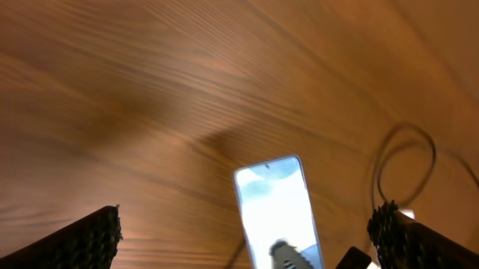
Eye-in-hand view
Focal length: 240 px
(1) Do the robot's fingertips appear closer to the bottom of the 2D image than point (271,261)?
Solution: no
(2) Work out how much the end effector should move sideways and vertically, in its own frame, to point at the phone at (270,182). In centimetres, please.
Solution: right by 2.9 centimetres / down by 6.9 centimetres
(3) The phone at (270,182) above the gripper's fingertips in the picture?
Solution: yes
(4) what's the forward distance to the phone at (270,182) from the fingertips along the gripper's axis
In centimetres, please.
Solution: roughly 11.5 centimetres
